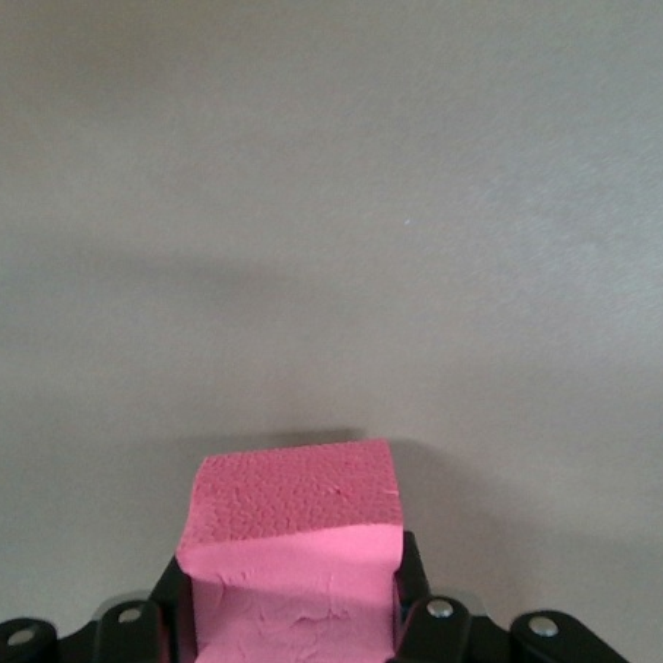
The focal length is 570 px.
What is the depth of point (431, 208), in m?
0.19
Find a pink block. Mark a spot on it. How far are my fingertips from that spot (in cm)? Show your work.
Where the fingertips would meet: at (299, 558), depth ≈ 16.4 cm
Pink block: at (289, 551), depth ≈ 12.7 cm
Ahead = object depth - fingertip depth = 12.7 - 16.4 = -3.7 cm
Right of the fingertips ≈ 0.0 cm
Down from the fingertips ≈ -1.5 cm
Distance = √(ahead² + right² + down²) = √((-3.7)² + 0.0² + (-1.5)²) = 4.0 cm
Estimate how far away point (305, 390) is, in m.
0.20
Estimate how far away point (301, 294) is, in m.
0.20
